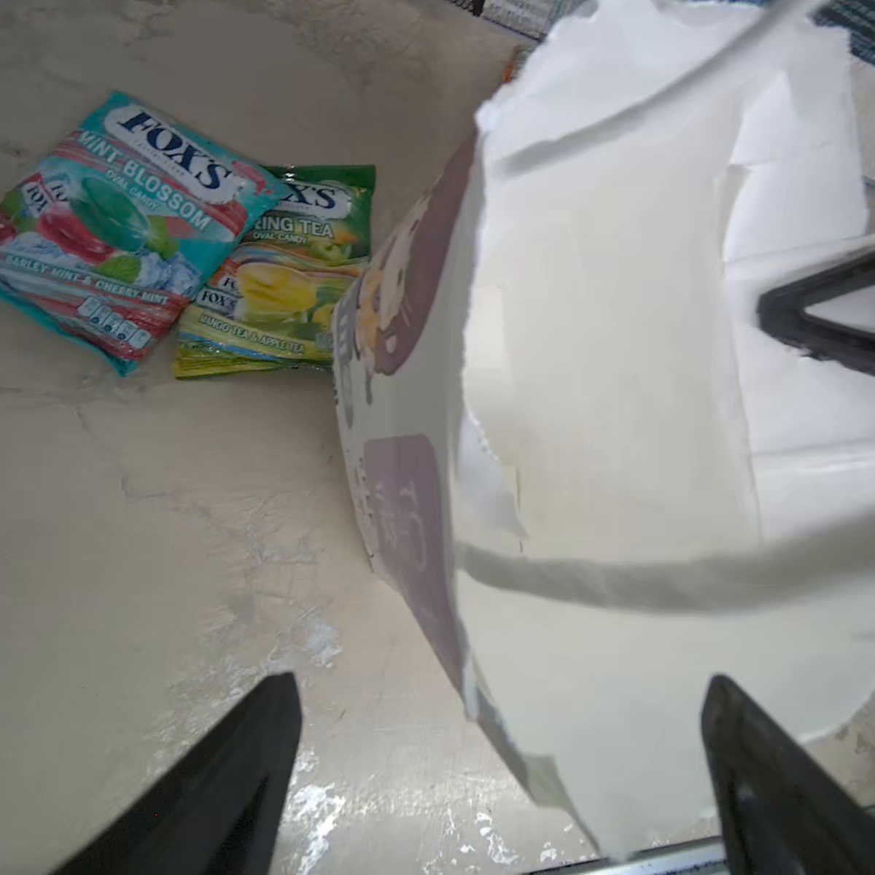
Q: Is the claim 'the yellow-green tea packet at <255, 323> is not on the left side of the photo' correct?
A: no
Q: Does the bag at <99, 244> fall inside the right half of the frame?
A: no
